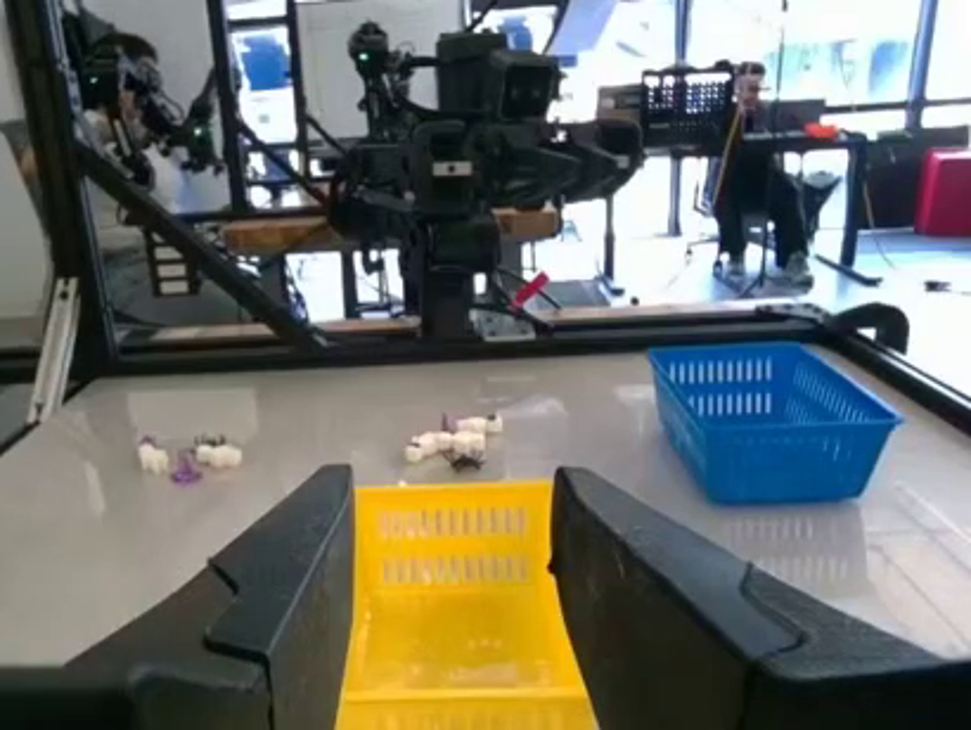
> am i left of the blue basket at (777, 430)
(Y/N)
Y.
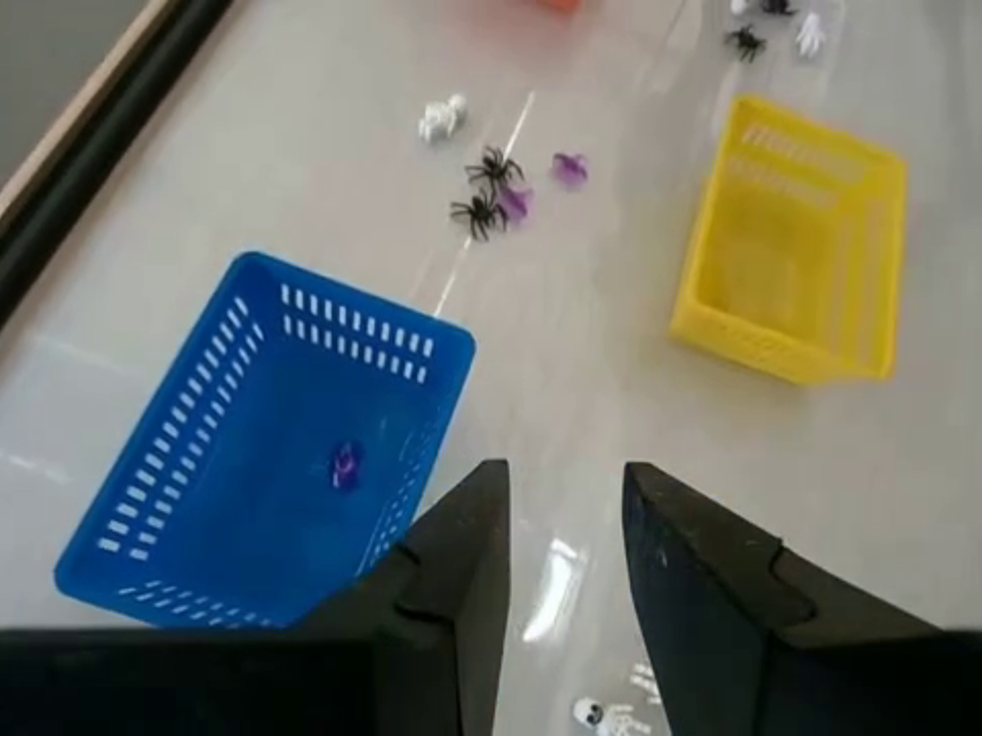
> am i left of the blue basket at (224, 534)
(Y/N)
N.
